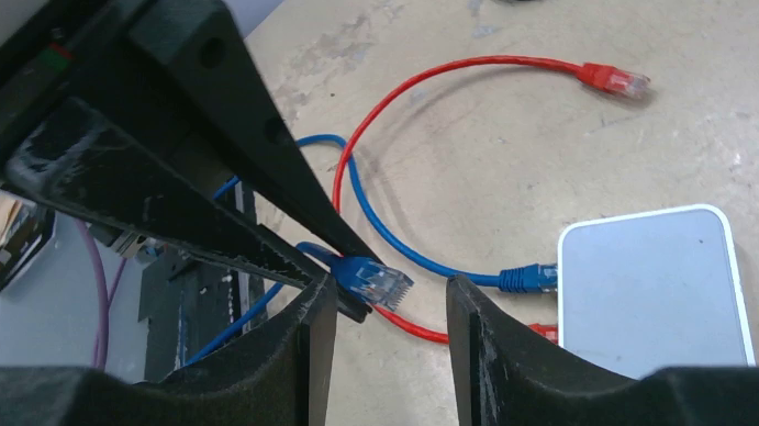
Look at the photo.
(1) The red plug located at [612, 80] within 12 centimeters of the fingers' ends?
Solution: Nope.
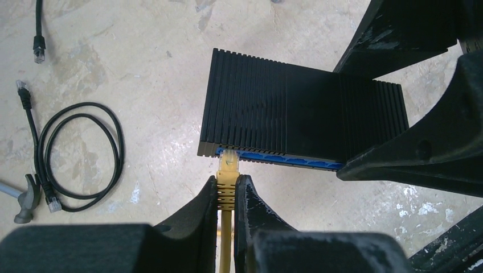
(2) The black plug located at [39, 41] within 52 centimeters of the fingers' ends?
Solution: Yep.
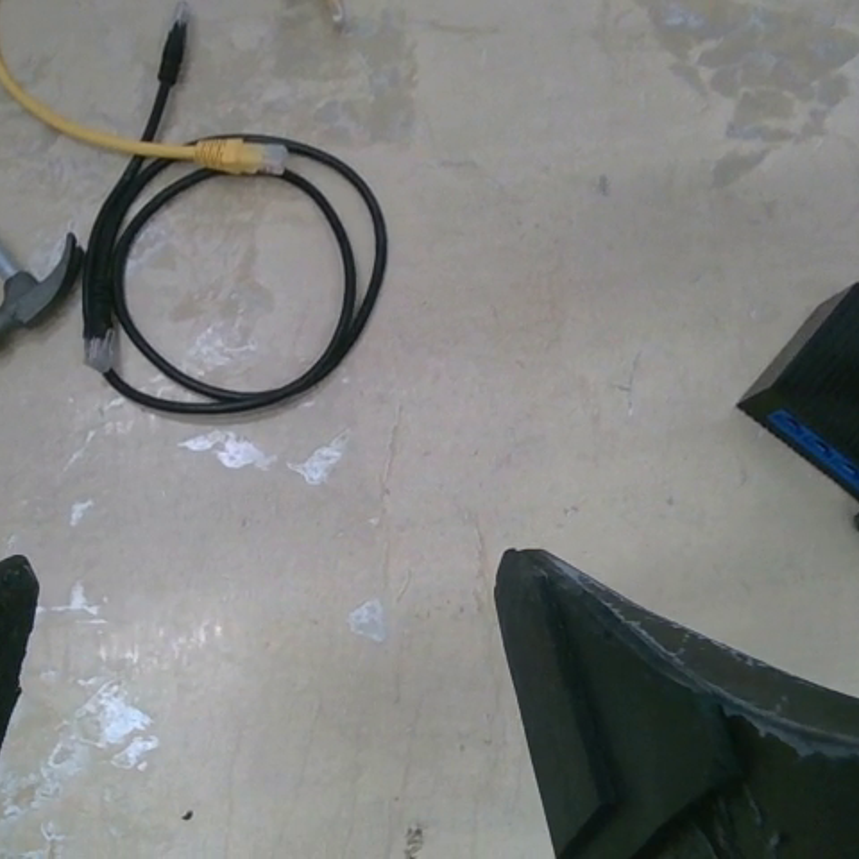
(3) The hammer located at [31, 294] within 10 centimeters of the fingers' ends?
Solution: Nope.
